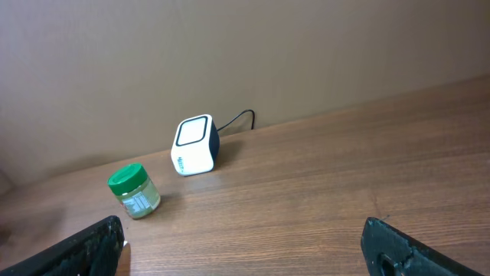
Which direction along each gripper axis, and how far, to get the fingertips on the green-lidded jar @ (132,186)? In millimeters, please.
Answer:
Go 193 millimeters left, 184 millimeters down and 281 millimeters forward.
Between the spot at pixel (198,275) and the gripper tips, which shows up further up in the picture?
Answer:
The gripper tips are further up in the picture.
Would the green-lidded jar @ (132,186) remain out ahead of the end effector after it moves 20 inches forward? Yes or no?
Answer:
No
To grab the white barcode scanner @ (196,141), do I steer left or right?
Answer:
Left, I think.
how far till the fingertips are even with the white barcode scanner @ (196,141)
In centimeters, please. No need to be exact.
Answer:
40 centimeters along the approach axis.
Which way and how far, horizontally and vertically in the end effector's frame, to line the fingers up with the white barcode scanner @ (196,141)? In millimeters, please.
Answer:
You'd move 100 millimeters left and 154 millimeters down.
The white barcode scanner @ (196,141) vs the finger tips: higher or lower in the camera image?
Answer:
In the camera image, the white barcode scanner @ (196,141) appears higher than the finger tips.
